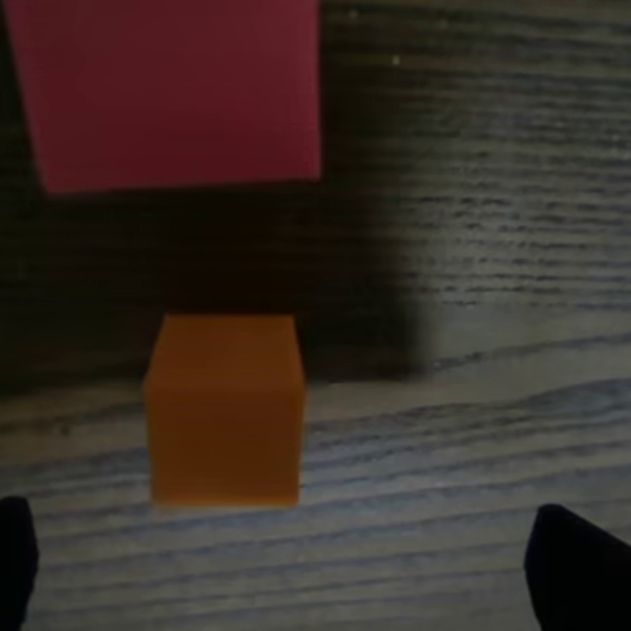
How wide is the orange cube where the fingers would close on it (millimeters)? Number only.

25

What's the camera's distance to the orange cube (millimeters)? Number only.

93

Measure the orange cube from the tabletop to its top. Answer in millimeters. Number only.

28

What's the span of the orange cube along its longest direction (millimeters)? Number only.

34

